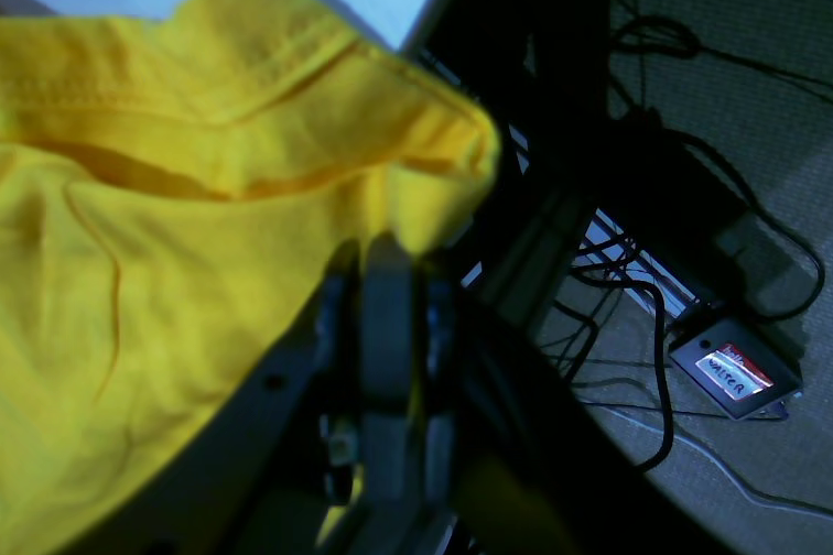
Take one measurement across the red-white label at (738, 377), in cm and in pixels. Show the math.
Real size ≈ 7.0 cm
Opposite edges: (711, 352), (756, 394)
Size in the image = sqrt((756 - 711)^2 + (394 - 352)^2) = 62 px
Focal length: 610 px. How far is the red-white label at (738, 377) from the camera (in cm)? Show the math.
Distance from the camera = focal length * real size / size in the image = 610 * 7.0 / 62 = 68.9 cm
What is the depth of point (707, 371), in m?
0.670
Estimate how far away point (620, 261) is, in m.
0.664
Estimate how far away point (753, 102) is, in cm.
56.9
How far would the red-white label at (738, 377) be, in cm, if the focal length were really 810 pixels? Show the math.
Distance from the camera = focal length * real size / size in the image = 810 * 7.0 / 62 = 91.5 cm
